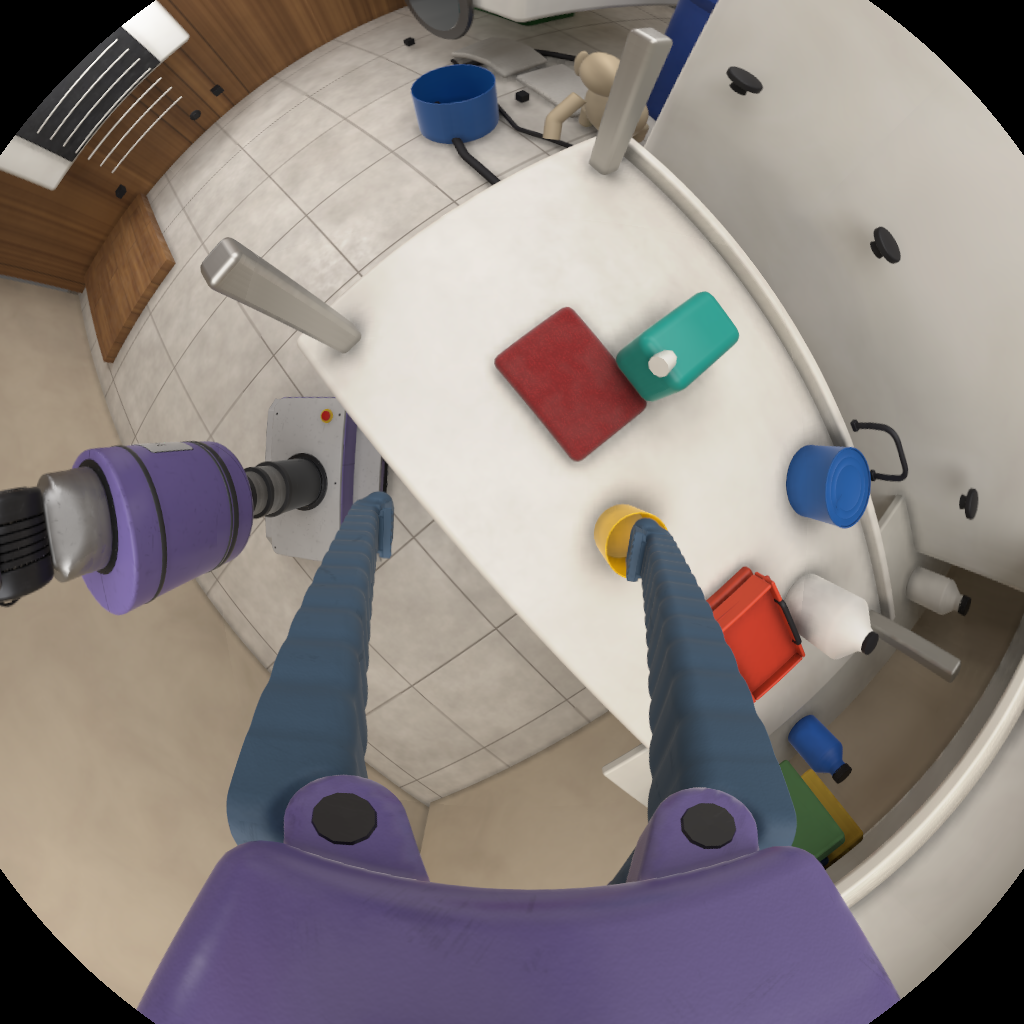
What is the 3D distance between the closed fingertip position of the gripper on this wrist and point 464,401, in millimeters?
311

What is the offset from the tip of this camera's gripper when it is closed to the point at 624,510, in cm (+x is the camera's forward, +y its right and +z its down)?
(21.3, 15.9, -1.9)

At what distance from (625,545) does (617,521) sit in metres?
0.110

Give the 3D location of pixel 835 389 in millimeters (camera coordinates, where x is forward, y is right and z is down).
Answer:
(654, 803, -304)

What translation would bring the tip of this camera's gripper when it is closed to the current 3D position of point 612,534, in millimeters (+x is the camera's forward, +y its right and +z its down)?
(276, 159, 18)

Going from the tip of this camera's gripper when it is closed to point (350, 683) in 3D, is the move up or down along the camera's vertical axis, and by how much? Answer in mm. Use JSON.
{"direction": "down", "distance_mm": 23}

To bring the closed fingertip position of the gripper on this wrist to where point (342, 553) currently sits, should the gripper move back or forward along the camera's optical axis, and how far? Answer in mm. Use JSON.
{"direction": "back", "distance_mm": 146}

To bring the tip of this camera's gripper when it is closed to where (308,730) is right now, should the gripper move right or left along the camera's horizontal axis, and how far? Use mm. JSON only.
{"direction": "left", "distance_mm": 38}

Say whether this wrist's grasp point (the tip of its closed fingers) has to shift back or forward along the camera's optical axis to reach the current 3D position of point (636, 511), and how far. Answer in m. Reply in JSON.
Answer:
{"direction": "forward", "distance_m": 0.189}

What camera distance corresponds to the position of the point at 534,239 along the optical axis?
49.6 cm

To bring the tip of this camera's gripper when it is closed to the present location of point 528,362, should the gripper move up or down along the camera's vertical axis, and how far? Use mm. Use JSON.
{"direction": "up", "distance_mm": 231}

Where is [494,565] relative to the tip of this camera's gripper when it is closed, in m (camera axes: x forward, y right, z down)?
(0.287, -0.028, 0.067)

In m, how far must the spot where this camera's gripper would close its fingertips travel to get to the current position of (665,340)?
0.311

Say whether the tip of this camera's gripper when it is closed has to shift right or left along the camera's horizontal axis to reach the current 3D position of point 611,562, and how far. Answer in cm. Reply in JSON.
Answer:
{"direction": "right", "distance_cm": 14.8}

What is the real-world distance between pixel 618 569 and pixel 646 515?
0.304ft

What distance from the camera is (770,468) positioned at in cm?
56.4

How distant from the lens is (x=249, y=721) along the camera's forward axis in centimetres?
123.6

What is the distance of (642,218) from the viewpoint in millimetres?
485

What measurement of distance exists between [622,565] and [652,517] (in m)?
0.089

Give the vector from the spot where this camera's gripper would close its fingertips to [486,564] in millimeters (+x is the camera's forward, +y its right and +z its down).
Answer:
(286, -40, 66)
